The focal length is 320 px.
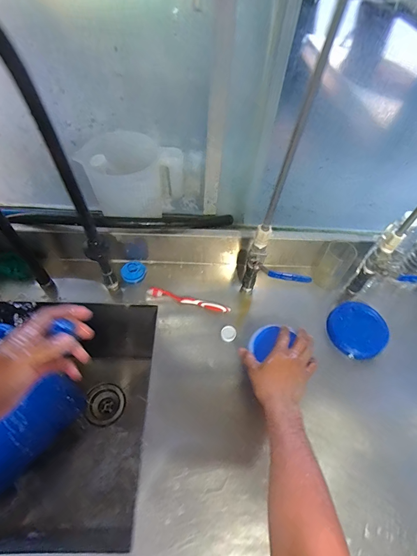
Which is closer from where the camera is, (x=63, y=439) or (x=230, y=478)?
(x=230, y=478)

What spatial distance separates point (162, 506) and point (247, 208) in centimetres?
60.2

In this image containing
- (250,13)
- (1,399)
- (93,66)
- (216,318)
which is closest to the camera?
(1,399)

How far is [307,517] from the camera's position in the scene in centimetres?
33.8

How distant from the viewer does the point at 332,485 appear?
1.776 ft

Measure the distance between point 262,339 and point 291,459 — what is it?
0.804ft

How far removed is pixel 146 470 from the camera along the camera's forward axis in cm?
54.0

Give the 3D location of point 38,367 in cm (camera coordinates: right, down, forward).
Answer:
(-18.5, 9.8, 35.0)

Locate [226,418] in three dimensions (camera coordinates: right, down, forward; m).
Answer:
(0.033, 0.258, 0.591)

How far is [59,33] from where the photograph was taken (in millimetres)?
502

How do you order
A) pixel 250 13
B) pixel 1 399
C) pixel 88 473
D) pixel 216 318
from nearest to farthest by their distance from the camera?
pixel 1 399 < pixel 250 13 < pixel 216 318 < pixel 88 473

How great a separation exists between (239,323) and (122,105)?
489 mm

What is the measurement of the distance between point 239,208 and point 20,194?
20.60 inches

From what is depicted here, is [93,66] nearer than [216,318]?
Yes

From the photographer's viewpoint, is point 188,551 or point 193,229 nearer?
point 188,551

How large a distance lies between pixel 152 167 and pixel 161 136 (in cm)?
9.1

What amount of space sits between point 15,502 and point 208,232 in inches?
31.06

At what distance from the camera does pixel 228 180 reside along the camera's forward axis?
0.681 meters

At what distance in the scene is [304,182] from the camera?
2.253ft

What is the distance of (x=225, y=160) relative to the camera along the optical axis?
639 mm

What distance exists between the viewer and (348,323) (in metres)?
0.669

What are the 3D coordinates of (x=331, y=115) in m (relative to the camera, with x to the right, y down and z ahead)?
(0.224, -0.296, 0.585)

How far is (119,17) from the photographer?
475 millimetres
